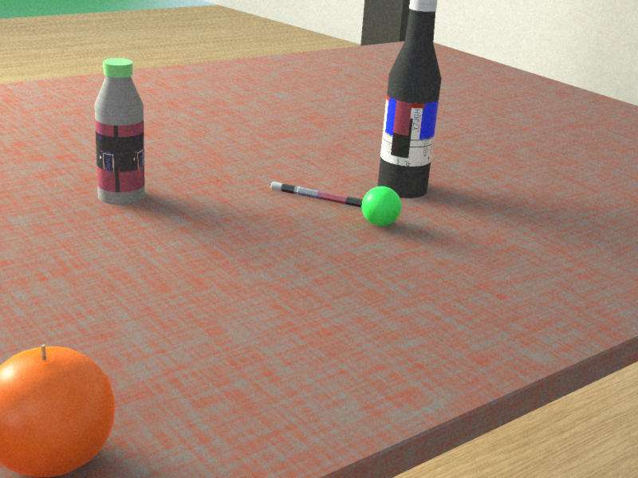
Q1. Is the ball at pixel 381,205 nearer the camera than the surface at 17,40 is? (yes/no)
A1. Yes.

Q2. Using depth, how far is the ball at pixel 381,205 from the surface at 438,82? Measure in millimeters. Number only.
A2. 168

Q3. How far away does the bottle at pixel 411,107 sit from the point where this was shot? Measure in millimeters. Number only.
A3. 1008

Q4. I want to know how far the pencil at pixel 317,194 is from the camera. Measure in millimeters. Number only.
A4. 1029

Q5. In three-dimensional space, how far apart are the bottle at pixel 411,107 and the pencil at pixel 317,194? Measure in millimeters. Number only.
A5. 146

